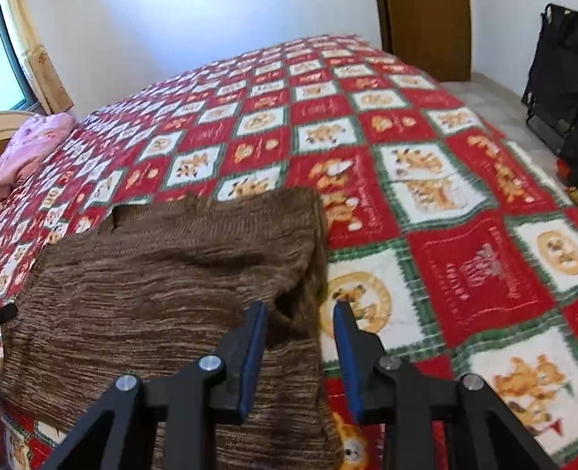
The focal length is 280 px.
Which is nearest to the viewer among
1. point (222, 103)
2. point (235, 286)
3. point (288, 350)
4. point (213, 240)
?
point (288, 350)

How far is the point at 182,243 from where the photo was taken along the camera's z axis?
0.826ft

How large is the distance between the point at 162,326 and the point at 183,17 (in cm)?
223.1

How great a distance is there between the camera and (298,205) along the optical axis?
0.744 ft

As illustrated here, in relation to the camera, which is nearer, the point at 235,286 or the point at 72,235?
the point at 235,286

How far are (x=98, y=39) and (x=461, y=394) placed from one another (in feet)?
8.535

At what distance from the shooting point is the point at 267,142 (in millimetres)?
375

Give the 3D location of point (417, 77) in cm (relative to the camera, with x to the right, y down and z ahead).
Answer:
(26.1, -32.6, 46.8)

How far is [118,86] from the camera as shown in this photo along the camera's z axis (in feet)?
5.741

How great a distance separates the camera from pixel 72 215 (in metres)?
0.389

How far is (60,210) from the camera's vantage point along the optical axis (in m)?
0.451

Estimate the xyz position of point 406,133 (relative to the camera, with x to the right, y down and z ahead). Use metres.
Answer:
(0.147, -0.129, 0.317)

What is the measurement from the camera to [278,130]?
0.393m

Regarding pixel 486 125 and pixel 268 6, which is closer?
pixel 486 125

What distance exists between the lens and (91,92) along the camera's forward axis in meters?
1.680

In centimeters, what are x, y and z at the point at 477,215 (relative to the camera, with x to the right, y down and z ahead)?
(15.1, -1.6, 18.8)

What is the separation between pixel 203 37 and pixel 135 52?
1.857 feet

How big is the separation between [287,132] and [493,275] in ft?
1.043

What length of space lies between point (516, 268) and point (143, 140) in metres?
0.614

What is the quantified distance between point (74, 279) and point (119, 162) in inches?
11.77

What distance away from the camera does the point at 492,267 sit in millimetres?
152

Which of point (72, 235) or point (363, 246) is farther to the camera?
point (72, 235)

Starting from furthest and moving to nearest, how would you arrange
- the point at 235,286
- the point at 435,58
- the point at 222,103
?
1. the point at 435,58
2. the point at 222,103
3. the point at 235,286
